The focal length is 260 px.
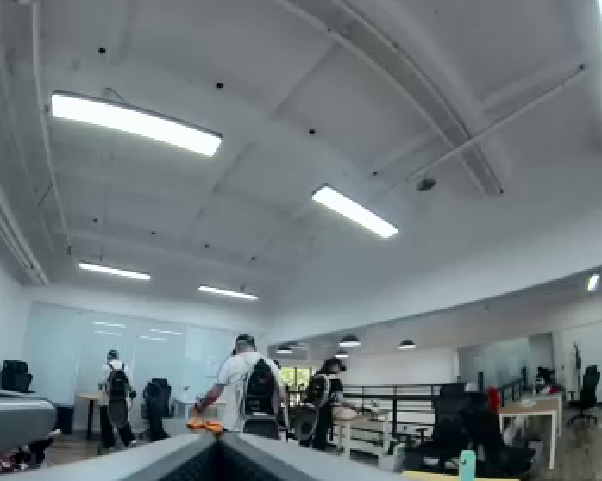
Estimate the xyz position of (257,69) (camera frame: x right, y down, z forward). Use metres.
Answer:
(-0.299, -1.529, 2.214)

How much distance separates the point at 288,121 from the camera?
9.045 feet

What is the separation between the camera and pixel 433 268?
3764 mm

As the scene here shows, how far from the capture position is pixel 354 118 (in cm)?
277.1

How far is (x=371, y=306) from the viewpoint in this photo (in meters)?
4.336

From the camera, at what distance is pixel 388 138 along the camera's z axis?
9.866 ft

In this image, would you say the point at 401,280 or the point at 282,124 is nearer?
the point at 282,124

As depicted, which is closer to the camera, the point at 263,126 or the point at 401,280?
the point at 263,126

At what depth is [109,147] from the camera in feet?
8.518

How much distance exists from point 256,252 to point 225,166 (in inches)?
92.59

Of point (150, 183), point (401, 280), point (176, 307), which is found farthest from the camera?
point (176, 307)

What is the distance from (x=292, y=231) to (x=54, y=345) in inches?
191.98

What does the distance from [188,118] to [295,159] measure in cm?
130.9

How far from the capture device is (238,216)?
164.04 inches

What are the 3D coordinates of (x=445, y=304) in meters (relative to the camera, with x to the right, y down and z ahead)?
(2.004, 0.769, 3.456)

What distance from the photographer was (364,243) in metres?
4.864

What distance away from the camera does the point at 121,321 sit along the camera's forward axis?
13.230 feet

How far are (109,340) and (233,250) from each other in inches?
120.32

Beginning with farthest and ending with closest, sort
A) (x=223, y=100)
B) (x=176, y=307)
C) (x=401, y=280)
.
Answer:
1. (x=176, y=307)
2. (x=401, y=280)
3. (x=223, y=100)

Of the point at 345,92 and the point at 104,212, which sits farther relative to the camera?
the point at 104,212

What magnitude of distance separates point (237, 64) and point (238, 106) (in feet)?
1.421

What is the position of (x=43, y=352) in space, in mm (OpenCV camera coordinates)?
(-4460, 1776, 2814)

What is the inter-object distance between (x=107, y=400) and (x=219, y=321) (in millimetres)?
3139
